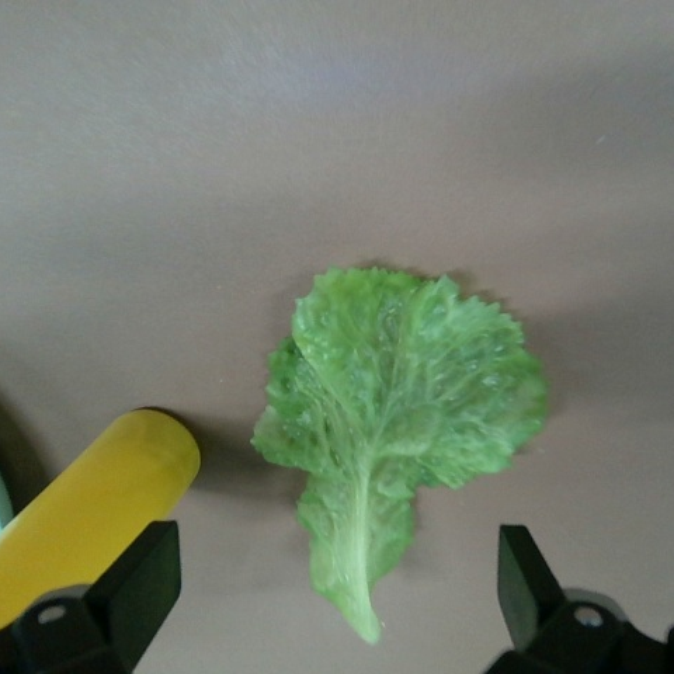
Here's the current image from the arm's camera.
Prompt: How far left or right should I steer the arm to line up with the lettuce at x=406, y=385?
1: left 22mm
2: right 22mm
Response: 2: right 22mm

Prompt: Tell me the along-axis distance from the gripper's tips to the lettuce.
1: 149mm
2: 59mm
3: 94mm
Response: 2: 59mm

Prompt: Based on the hand-eye camera, up or down to aim at the lettuce?
1: up
2: down
Response: 1: up

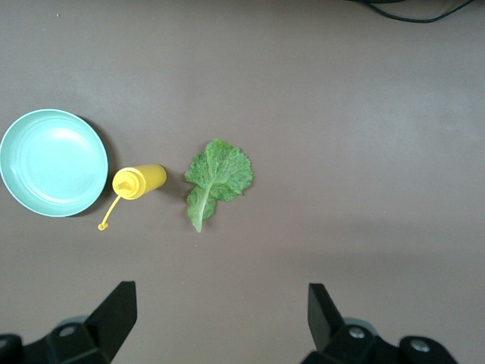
Prompt: How far left or right should I steer the arm to line up with the leaf?
1: right 31mm
2: left 31mm
Response: 2: left 31mm

Prompt: Tell me the along-axis distance from the gripper's tips to the leaf.
1: 586mm
2: 391mm
Response: 2: 391mm

Prompt: Based on the hand-eye camera, up or down to aim at the leaf?
1: down
2: up
Response: 2: up

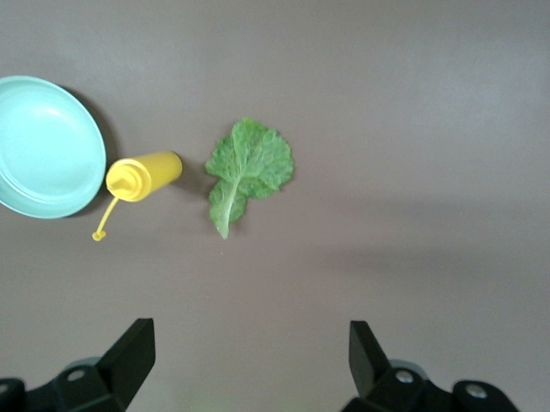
Prompt: How far left or right should I steer the arm to line up with the leaf?
1: right 21mm
2: left 21mm
Response: 2: left 21mm

Prompt: Tell me the along-axis distance from the gripper's tips to the leaf.
1: 327mm
2: 55mm
3: 181mm
4: 100mm
Response: 1: 327mm

Prompt: Based on the hand-eye camera, up or down to aim at the leaf?
1: down
2: up
Response: 2: up

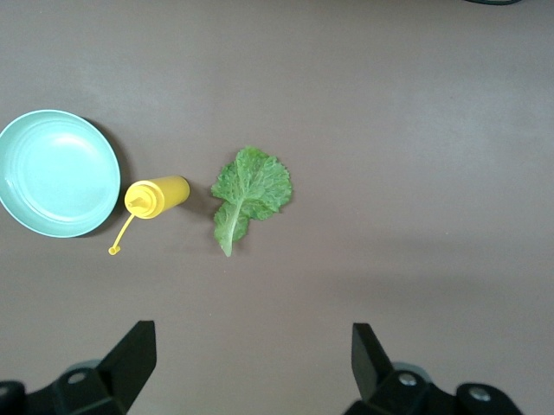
Prompt: How far left or right should I steer the arm to line up with the leaf?
1: right 27mm
2: left 27mm
Response: 2: left 27mm

Prompt: Tell me the along-axis distance from the gripper's tips to the leaf.
1: 129mm
2: 219mm
3: 374mm
4: 76mm
Response: 3: 374mm

Prompt: Based on the hand-eye camera, up or down to aim at the leaf?
1: down
2: up
Response: 2: up

